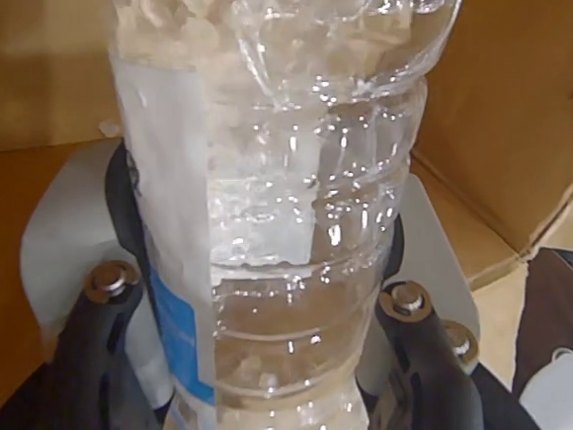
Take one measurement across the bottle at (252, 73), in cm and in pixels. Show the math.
Physical span ≈ 5.5 cm
Edges: (116, 88), (440, 54)
Apparent span = √((440 - 116)² + (88 - 54)²) = 326 px
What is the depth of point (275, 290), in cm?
9.0
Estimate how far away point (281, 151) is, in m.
0.078
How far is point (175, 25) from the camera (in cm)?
7.0
